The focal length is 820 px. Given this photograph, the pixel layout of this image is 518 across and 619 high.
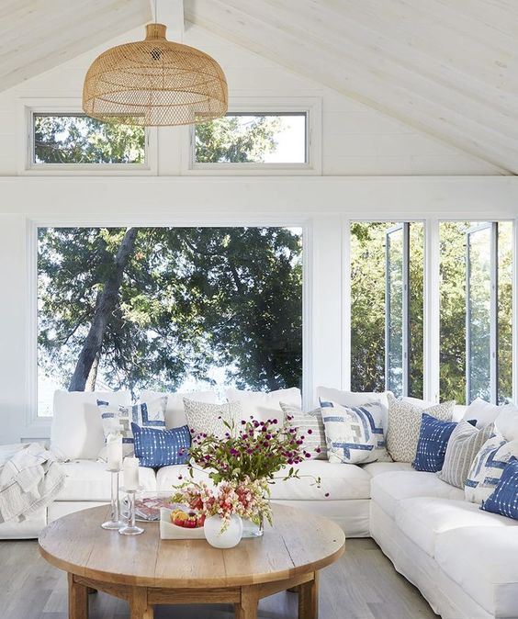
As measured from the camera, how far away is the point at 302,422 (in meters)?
5.71

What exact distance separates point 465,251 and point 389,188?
2.64ft

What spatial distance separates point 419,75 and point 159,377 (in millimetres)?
3054

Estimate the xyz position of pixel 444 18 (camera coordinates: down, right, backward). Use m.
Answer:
(-1.49, 0.96, -4.19)

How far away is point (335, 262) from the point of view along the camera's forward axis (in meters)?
6.55

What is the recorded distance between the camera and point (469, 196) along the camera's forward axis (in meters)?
6.52

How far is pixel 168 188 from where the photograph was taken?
21.1 ft

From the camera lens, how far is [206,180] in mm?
6430

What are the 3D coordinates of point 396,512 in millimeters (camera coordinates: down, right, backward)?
(1114, 755, -4488)

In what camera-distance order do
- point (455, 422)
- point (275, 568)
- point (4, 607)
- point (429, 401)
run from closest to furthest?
point (275, 568), point (4, 607), point (455, 422), point (429, 401)

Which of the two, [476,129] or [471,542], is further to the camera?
[476,129]

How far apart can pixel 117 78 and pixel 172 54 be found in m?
0.36

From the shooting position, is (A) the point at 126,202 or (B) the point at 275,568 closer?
(B) the point at 275,568

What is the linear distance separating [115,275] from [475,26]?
3.53 m

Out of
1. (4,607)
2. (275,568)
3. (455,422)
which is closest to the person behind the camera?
(275,568)

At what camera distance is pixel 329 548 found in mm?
3559

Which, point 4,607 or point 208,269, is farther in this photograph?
point 208,269

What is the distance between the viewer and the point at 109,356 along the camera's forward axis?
6562mm

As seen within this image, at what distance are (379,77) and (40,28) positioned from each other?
233cm

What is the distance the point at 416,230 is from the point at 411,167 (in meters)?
0.50

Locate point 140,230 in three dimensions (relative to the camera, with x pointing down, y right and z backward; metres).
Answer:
(-0.64, -0.96, -6.60)

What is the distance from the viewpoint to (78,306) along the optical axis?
21.6 feet

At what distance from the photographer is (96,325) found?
657 centimetres
